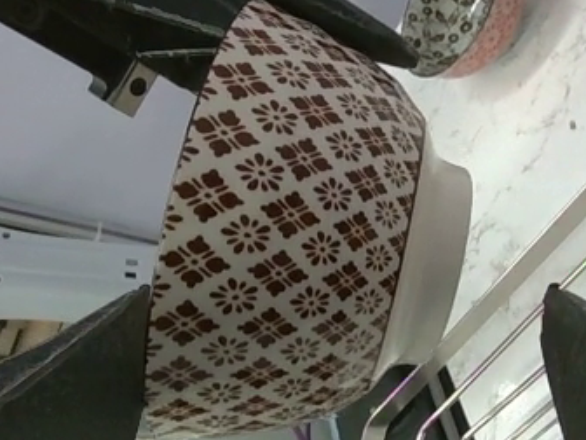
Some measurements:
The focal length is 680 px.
<question>What's the range from the camera to the point at column 379, row 159? (Unit: cm)</question>
<answer>The distance from the camera to the point at column 379, row 159 comes out to 14.2 centimetres.</answer>
<question>At what distance from the camera does the point at column 515, row 77 appear? (Unit: cm)</question>
<answer>The distance from the camera to the point at column 515, row 77 comes out to 50.1 centimetres.</answer>
<question>Please tell me the depth of the point at column 548, row 107 as seen from the camera. (Unit: cm)</question>
<answer>Looking through the camera, the point at column 548, row 107 is about 46.1 centimetres away.</answer>
<question>Which is closest to the camera between the point at column 503, row 435 and the point at column 353, row 304?</question>
<answer>Of the two, the point at column 503, row 435 and the point at column 353, row 304, the one nearest the camera is the point at column 353, row 304.</answer>
